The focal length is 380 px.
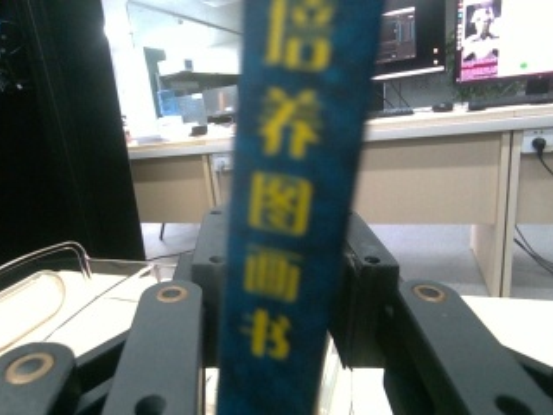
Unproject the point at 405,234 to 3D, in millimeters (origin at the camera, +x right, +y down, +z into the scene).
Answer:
(760, 160, 2317)

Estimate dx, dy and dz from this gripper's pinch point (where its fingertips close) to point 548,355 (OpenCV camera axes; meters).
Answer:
(0.238, 0.123, 0.237)

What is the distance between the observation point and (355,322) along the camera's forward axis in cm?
8.3

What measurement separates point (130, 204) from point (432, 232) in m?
1.725

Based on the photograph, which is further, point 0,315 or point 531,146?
point 531,146

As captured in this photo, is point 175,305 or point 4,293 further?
point 4,293

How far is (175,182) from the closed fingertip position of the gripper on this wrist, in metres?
1.740

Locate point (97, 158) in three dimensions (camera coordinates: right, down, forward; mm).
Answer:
(-720, -198, 1450)

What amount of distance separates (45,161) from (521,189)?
1816 millimetres

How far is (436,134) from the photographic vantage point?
1.398 meters

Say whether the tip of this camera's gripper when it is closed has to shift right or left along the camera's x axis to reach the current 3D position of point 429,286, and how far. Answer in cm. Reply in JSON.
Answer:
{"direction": "right", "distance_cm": 3.3}

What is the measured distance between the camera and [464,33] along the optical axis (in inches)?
63.59

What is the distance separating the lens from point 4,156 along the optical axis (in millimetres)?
1308

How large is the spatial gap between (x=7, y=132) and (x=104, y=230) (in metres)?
0.520

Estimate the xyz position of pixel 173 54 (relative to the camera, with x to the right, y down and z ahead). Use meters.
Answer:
(-1.109, -1.643, 3.941)

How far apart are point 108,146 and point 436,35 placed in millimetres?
1458

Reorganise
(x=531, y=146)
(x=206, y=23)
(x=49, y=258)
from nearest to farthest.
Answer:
(x=49, y=258), (x=531, y=146), (x=206, y=23)

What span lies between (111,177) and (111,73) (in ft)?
1.306

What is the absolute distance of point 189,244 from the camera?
8.739ft

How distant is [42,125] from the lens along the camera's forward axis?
1.433 metres

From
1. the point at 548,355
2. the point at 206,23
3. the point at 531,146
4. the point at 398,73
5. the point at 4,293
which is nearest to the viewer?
the point at 4,293

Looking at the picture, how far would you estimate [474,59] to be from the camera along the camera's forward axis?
1628 millimetres

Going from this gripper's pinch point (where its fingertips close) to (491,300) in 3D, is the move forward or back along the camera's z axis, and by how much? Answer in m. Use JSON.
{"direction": "forward", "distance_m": 0.326}

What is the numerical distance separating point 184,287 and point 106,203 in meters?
1.581

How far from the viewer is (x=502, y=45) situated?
1570 mm

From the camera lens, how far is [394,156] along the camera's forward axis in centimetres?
147.1

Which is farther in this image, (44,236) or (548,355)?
(44,236)
